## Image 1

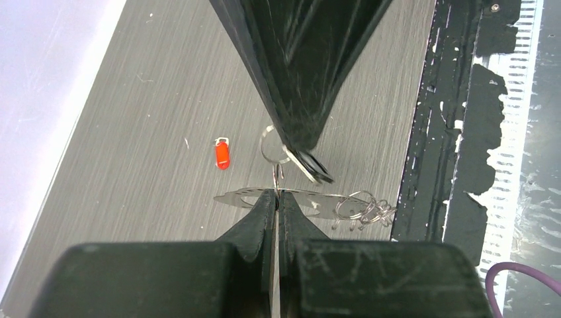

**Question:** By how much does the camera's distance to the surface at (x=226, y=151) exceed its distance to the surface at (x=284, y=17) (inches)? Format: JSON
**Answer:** {"result_in": 16.0}

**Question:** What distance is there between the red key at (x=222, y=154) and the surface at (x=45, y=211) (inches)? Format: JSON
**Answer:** {"result_in": 18.0}

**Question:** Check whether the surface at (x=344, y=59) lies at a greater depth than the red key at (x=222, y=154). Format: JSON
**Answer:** {"result": false}

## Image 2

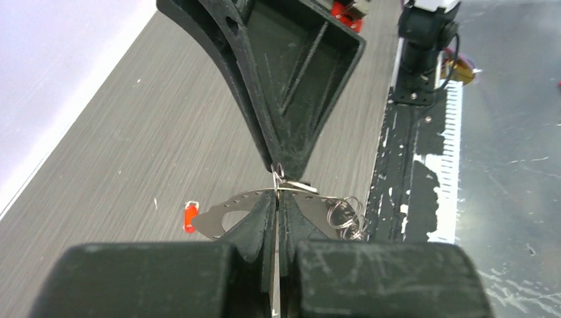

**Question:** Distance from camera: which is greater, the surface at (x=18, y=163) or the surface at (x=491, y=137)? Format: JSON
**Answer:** {"result": "surface at (x=18, y=163)"}

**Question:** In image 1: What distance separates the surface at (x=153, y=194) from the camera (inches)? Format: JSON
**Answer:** {"result_in": 20.9}

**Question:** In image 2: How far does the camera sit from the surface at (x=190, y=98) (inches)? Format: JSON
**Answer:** {"result_in": 25.8}

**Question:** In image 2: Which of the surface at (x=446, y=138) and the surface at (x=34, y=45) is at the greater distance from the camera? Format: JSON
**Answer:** {"result": "surface at (x=34, y=45)"}

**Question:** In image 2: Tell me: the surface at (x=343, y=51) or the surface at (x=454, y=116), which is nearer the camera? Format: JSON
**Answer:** {"result": "surface at (x=343, y=51)"}

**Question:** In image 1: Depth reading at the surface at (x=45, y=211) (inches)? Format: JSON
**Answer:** {"result_in": 24.6}

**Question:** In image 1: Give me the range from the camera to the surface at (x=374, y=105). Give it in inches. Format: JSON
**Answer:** {"result_in": 16.8}

